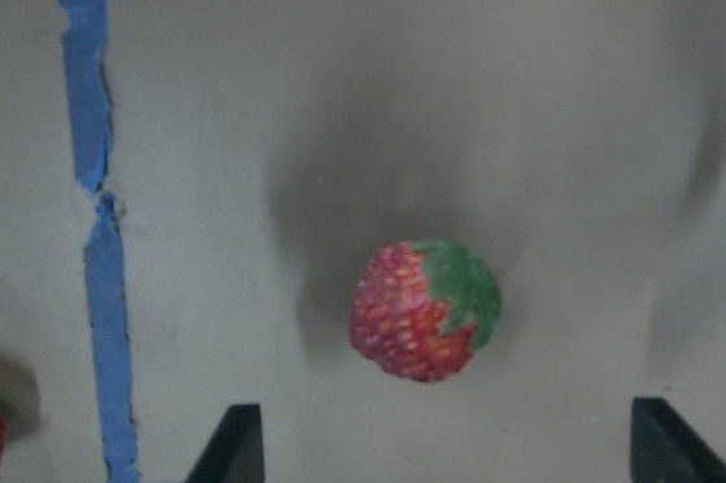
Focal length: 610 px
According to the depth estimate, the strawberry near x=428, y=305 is 0.125 m from the camera.
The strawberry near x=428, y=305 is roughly 0.030 m across.
